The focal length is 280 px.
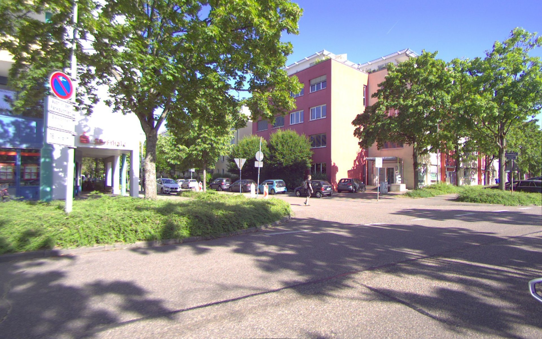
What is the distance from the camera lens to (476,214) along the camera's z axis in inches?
445

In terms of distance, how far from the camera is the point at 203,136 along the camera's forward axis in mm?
19480

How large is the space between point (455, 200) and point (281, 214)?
13.7 m

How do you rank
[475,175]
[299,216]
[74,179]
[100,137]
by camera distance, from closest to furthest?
[299,216]
[100,137]
[74,179]
[475,175]

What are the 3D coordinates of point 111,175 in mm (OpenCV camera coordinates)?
(-13823, 333, 23860)

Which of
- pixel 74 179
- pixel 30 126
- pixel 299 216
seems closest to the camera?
pixel 299 216

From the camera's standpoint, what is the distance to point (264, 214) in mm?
9136

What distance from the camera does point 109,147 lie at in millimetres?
19122

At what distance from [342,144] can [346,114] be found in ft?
12.3

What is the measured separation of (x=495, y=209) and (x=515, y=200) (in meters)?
6.18

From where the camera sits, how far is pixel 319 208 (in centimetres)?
1370

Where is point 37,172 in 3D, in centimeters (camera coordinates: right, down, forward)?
(-1313, 3, 1552)

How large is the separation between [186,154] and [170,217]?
47.7ft

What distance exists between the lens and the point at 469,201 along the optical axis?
55.6ft

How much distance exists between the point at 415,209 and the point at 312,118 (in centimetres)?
2275

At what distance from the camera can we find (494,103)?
17018mm

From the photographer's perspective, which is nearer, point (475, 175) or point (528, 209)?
point (528, 209)

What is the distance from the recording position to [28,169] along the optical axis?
15367 mm

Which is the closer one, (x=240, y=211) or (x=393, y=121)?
(x=240, y=211)

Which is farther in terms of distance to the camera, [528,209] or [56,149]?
[56,149]

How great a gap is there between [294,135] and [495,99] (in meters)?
18.4

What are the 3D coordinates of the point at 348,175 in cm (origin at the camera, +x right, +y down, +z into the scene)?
(947, 45, 3479)

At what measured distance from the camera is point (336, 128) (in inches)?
1314
